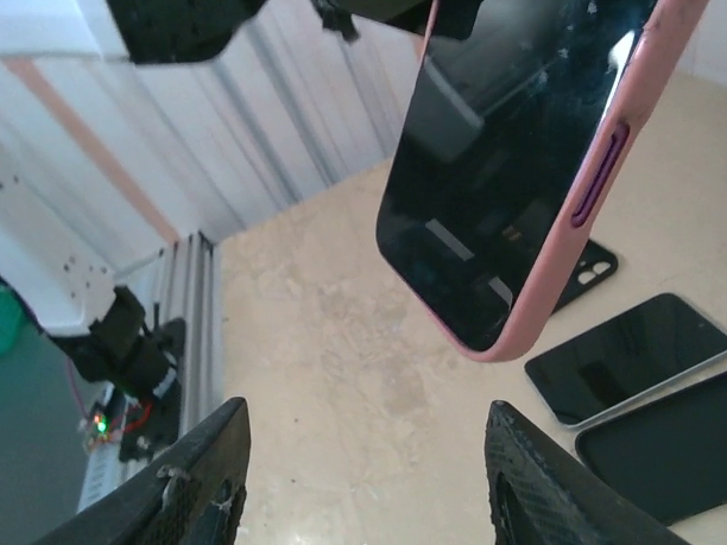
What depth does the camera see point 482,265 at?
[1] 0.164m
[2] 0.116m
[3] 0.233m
2
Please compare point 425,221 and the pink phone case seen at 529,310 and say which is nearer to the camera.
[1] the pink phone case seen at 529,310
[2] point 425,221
1
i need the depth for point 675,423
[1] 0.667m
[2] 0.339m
2
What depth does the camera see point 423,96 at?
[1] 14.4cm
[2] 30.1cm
1
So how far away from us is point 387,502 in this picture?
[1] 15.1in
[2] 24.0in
1
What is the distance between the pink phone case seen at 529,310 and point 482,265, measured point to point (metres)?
0.017m.
